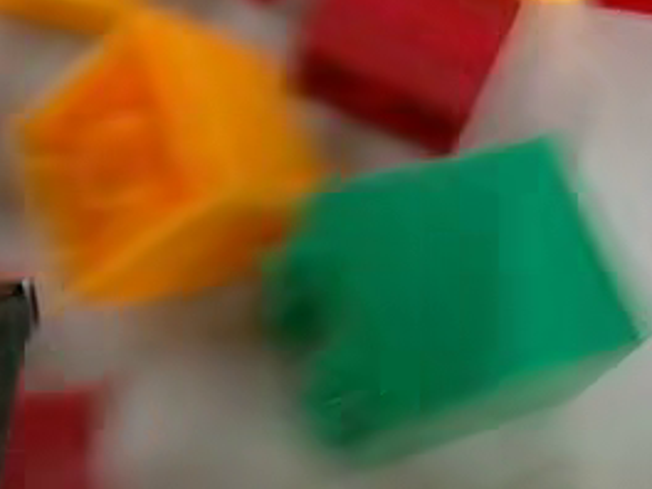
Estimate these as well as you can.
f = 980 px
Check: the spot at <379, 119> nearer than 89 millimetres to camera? nope
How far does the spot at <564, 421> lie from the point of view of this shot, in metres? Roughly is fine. 0.15 metres
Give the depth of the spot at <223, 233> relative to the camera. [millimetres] 133 millimetres
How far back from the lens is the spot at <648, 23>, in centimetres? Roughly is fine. 18 centimetres
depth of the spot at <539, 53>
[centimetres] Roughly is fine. 18 centimetres
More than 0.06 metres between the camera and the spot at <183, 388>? yep
